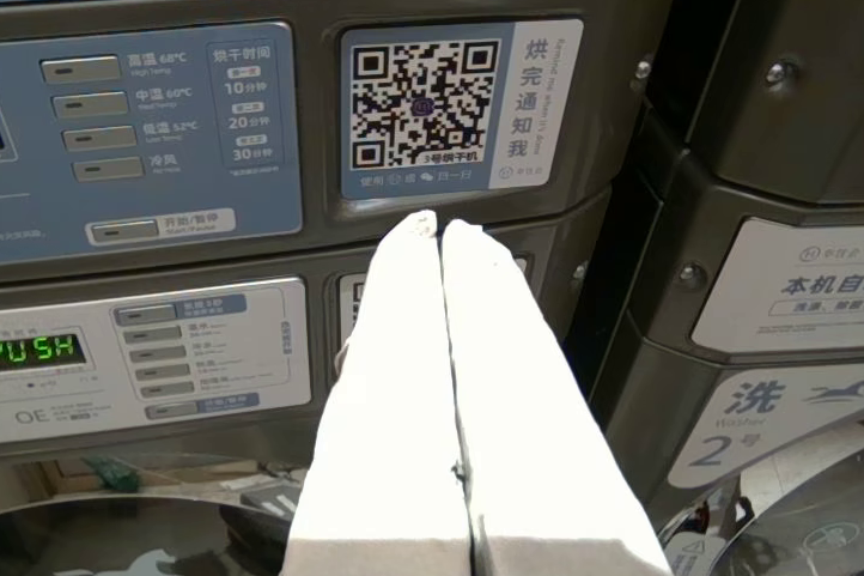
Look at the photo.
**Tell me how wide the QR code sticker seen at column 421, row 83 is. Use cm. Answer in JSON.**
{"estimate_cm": 6.3}

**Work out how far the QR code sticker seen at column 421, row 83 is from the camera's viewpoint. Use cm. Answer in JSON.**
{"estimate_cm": 33.0}

